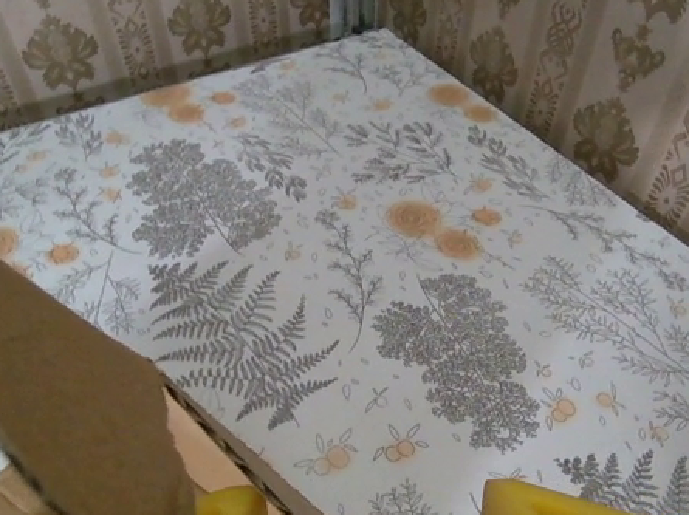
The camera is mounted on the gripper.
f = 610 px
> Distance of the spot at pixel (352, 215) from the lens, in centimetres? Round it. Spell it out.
Forty-six centimetres.
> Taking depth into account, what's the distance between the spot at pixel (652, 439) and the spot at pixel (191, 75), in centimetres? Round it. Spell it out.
Fifty-eight centimetres.
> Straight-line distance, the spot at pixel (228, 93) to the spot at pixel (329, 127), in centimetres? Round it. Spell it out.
Eleven centimetres.
